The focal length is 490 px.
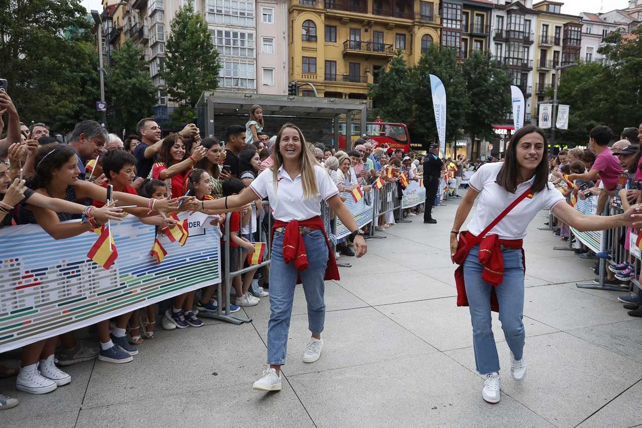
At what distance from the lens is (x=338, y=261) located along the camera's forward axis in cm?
797

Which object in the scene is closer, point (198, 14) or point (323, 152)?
point (323, 152)

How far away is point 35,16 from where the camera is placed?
56.5 ft

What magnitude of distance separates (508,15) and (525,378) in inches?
2482

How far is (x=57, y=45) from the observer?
1744cm

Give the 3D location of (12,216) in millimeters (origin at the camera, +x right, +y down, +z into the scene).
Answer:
(-2171, 15, 3515)

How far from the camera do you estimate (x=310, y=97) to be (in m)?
17.4

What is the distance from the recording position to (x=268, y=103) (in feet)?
54.1

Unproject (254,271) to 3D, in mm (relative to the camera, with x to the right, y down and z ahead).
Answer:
(-784, 687, 5849)

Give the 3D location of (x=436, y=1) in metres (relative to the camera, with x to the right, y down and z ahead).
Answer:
(11.86, -21.70, 50.21)

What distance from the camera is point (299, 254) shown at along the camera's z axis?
3.56 meters

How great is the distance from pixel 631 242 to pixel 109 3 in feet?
243

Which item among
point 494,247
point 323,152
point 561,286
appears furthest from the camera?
point 323,152

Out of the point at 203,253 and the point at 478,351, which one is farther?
the point at 203,253

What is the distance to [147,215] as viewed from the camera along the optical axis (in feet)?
13.7

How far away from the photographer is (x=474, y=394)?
3503 millimetres

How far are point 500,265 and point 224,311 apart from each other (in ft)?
10.1

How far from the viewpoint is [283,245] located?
141 inches

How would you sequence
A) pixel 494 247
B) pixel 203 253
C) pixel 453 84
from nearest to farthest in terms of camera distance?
pixel 494 247
pixel 203 253
pixel 453 84

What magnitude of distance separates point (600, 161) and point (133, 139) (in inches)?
281

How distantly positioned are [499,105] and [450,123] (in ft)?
19.4

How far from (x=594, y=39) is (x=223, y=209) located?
75.3 metres
